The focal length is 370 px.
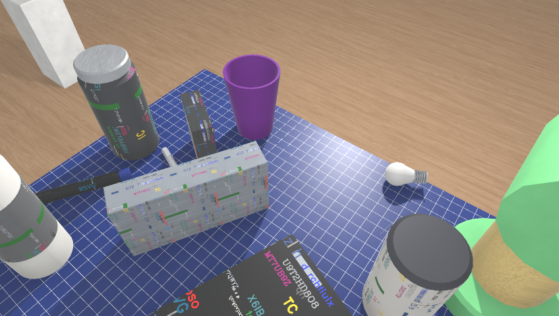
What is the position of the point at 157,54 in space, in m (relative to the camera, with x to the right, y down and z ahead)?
(-0.673, -0.572, 2.036)

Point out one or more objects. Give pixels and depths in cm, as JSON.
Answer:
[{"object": "marker", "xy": [84, 185], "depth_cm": 46.0}, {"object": "can", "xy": [417, 268], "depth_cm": 27.8}, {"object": "box", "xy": [188, 197], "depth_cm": 37.9}, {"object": "cup", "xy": [252, 100], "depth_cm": 46.6}]

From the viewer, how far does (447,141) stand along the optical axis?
1.61 meters

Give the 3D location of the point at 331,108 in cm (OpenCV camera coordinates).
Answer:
(24.8, -23.6, 175.2)

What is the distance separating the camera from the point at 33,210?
35.1 cm

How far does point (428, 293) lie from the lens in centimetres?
27.8

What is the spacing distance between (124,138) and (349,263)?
31.3cm

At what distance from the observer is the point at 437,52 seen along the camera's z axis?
6.762 ft

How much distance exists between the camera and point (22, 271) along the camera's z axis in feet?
1.25

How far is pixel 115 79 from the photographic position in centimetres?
40.9

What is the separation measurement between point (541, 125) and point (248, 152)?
1781mm

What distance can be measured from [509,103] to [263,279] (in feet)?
6.06

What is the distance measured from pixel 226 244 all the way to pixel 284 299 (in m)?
0.10

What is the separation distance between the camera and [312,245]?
424 mm

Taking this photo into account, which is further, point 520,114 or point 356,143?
point 520,114

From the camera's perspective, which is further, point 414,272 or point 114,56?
point 114,56

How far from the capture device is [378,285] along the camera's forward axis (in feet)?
1.06
